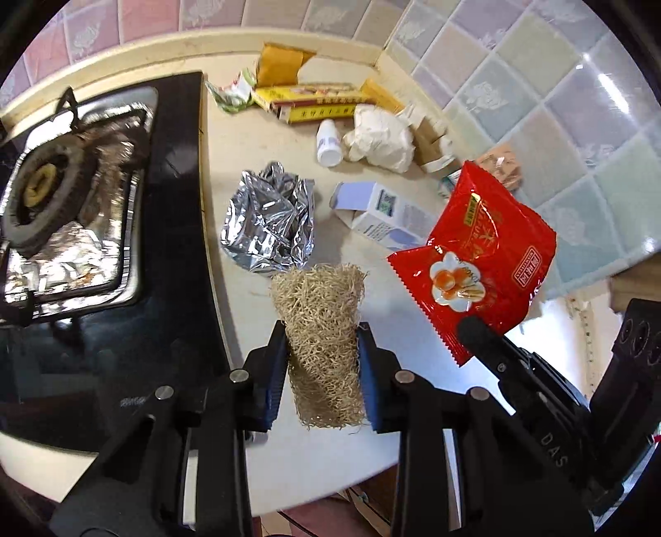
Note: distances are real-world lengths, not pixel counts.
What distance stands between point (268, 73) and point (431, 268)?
0.263 meters

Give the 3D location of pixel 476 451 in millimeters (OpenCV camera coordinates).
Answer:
(40, 49, 44)

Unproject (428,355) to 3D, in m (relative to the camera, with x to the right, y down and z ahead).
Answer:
(0.098, 0.087, 0.214)

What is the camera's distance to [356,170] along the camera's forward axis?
26.9cm

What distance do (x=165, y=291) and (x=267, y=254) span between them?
0.082 meters

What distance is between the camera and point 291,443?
15.3 cm

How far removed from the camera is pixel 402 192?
280 millimetres

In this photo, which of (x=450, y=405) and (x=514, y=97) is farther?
(x=514, y=97)

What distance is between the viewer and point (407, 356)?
0.207m

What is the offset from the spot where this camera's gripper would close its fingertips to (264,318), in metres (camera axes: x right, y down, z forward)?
(-0.044, 0.007, 0.052)

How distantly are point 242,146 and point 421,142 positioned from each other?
21.4 cm

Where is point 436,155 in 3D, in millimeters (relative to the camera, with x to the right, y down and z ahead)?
(141, -134, 277)

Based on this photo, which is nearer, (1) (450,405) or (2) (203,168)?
(1) (450,405)

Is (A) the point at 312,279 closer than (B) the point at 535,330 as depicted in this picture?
Yes

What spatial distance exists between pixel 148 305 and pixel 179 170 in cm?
12.4

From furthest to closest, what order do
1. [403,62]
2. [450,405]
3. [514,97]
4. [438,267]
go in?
1. [403,62]
2. [514,97]
3. [438,267]
4. [450,405]

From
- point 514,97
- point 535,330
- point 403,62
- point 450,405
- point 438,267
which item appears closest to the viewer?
point 450,405

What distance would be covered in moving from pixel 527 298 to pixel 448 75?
0.364 m

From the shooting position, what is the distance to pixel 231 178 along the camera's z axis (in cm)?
21.7

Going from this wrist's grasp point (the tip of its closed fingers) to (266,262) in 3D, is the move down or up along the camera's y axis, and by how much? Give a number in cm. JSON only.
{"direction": "up", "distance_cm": 3.5}

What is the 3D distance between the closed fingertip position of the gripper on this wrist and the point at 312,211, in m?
0.090

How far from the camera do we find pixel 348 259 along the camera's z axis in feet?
0.735

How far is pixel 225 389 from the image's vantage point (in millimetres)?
69

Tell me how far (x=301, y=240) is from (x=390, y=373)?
0.118 metres

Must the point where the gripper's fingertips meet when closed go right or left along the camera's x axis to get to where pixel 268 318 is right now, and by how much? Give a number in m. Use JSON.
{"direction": "left", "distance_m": 0.041}

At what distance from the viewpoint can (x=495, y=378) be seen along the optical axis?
0.231 metres

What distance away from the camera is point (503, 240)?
13.0 cm
